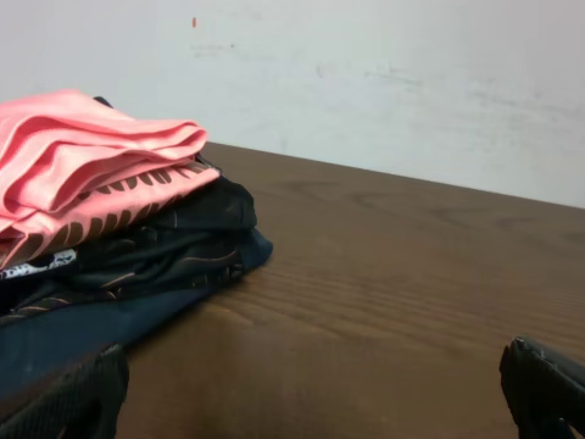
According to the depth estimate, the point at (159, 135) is 289 mm from the camera.
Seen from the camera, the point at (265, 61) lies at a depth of 553 mm.
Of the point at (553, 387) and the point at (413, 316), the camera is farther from the point at (413, 316).
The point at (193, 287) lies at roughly 304 mm from the camera.
